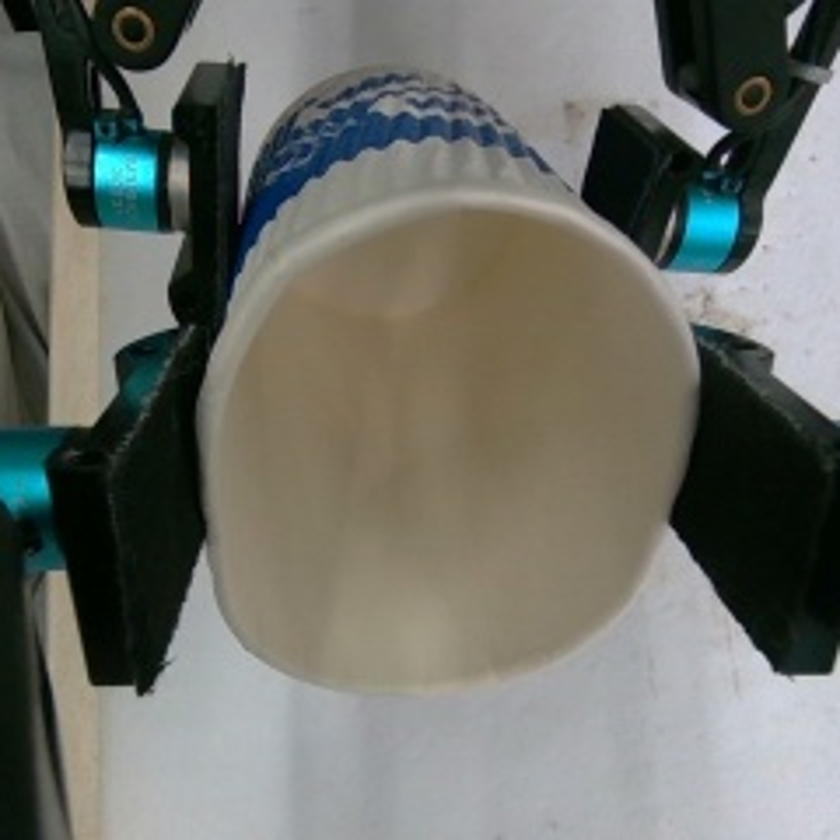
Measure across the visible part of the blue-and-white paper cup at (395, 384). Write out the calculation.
Actual size ≈ 5.9 cm
Opposite edges: (217, 343), (684, 451)
Size in the image = √((684 - 217)² + (451 - 343)²) = 479 px
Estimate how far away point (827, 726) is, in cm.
19.9
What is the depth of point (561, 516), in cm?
11.2
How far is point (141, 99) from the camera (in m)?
0.220
